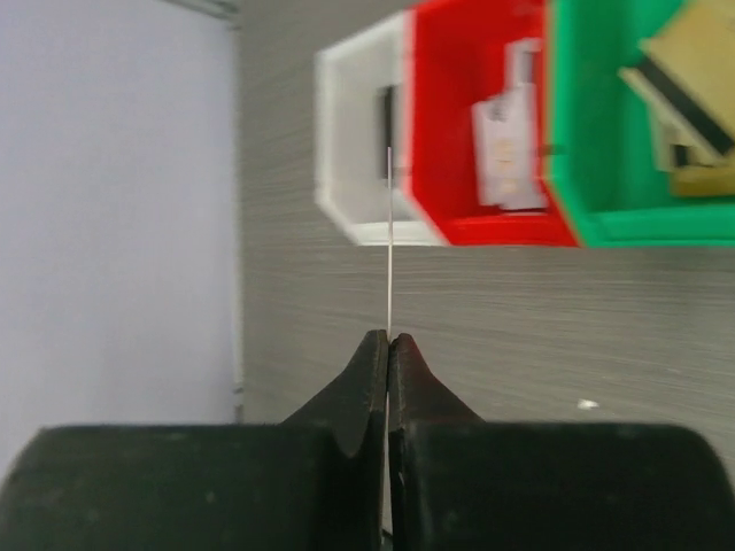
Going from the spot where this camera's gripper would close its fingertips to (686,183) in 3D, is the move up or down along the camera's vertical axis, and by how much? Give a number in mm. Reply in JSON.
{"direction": "up", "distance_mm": 75}

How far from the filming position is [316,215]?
612 mm

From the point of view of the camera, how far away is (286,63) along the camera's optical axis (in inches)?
25.73

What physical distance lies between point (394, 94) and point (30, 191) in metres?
0.54

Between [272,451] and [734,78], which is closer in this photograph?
[272,451]

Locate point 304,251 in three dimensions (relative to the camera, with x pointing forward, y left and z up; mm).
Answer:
(635, 78, 30)

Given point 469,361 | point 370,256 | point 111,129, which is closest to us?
point 469,361

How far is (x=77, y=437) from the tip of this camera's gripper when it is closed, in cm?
11.8

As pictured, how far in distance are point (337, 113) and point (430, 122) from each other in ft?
0.41

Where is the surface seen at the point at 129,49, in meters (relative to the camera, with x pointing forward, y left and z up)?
(0.768, 0.357, 0.339)

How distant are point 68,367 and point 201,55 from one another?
526mm

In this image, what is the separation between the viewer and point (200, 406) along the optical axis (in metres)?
0.87

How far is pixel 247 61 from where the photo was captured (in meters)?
0.74

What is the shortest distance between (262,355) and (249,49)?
44.5 centimetres

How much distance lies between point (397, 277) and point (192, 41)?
22.90 inches

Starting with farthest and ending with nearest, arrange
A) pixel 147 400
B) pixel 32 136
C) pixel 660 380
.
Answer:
pixel 147 400 > pixel 32 136 > pixel 660 380

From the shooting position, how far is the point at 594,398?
34.2 centimetres

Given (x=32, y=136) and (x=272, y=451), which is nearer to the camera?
(x=272, y=451)

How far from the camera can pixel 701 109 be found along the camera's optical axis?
0.899 ft

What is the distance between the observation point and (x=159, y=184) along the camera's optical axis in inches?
31.84

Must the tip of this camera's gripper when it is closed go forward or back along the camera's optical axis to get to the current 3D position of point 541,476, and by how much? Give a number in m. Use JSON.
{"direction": "back", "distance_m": 0.118}

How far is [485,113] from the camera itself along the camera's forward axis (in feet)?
1.29

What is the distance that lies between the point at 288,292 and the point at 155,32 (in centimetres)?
47.3

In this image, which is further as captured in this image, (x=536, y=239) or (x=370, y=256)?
(x=370, y=256)

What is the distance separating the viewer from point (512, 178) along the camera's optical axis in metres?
0.37

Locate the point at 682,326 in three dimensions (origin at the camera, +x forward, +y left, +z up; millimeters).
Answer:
(295, -196, -32)

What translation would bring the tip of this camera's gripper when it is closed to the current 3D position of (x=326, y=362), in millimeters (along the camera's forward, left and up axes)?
(458, 54, -86)
